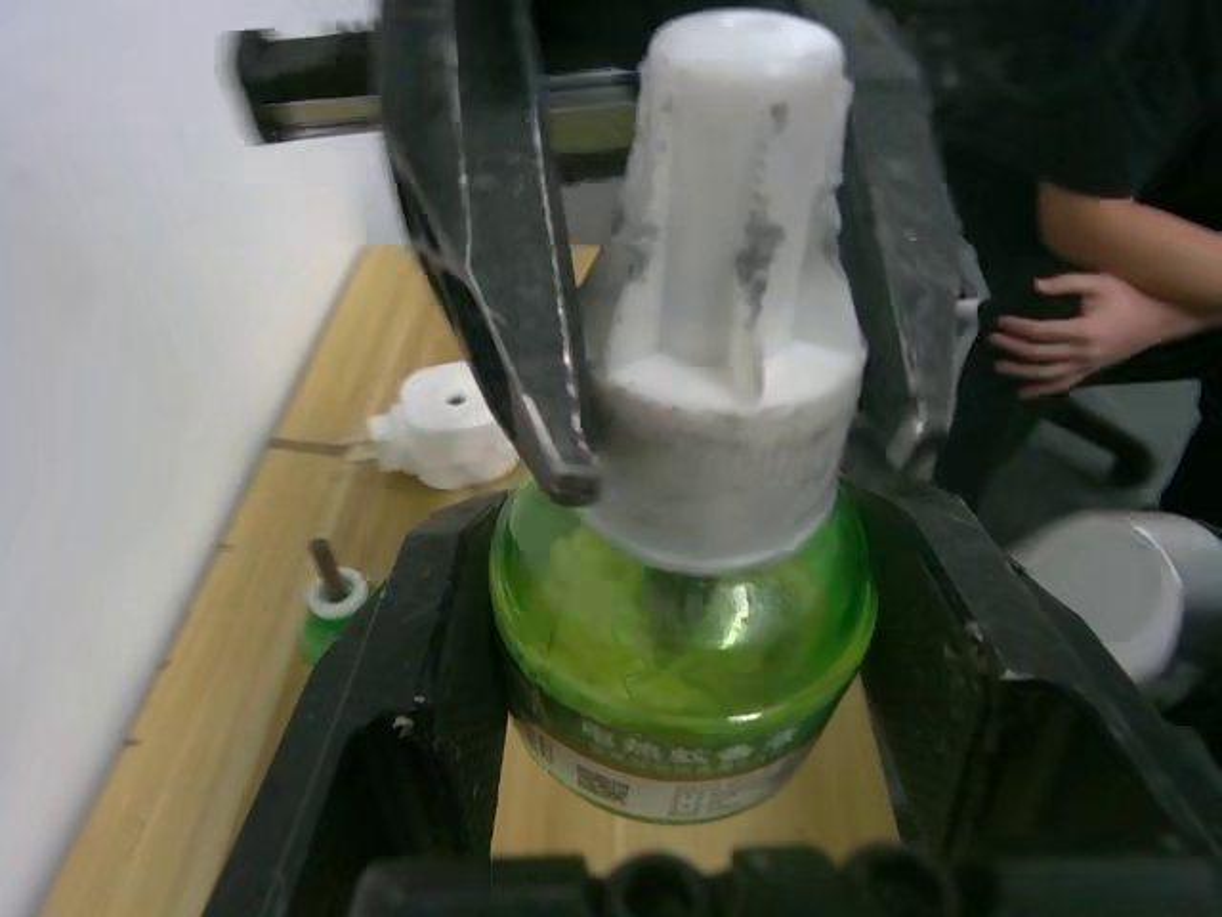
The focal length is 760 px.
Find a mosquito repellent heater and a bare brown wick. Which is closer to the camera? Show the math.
Mosquito repellent heater: at (451, 423), depth ≈ 34.2 cm
Bare brown wick: at (329, 595), depth ≈ 26.1 cm
Comparison: 26.1 < 34.2
Answer: bare brown wick
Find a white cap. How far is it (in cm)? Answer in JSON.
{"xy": [736, 287], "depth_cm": 5.5}
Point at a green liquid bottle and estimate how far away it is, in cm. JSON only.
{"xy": [680, 669], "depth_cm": 6.8}
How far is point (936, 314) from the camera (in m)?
0.064
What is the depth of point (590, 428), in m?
0.060
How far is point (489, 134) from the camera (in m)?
0.064
